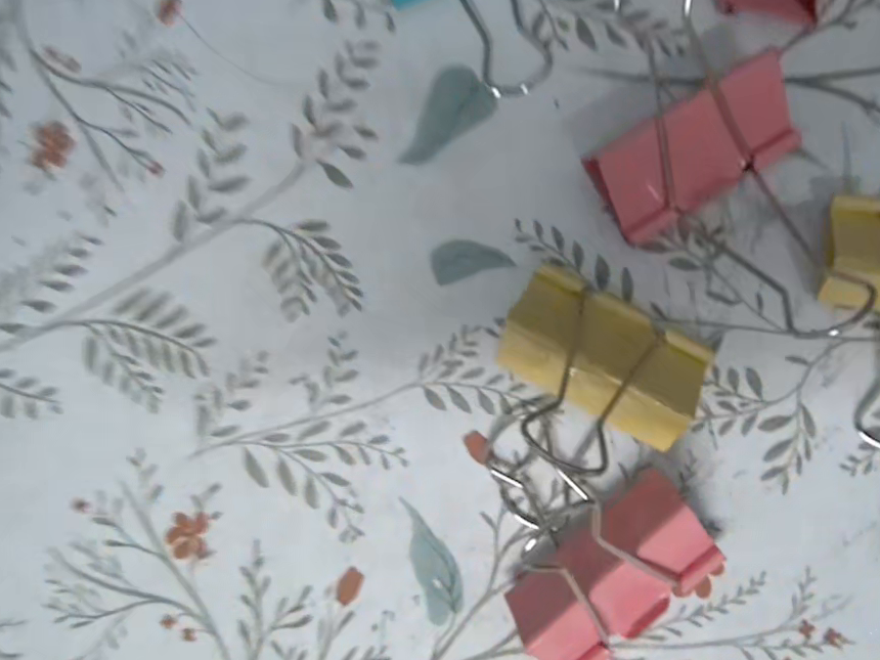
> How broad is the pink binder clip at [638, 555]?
approx. 2.9 centimeters
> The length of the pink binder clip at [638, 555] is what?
approx. 5.1 centimeters
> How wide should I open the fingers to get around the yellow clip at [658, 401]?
approx. 2.9 centimeters
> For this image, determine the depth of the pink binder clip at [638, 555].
approx. 16.9 centimeters
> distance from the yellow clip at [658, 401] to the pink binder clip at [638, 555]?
approx. 3.5 centimeters
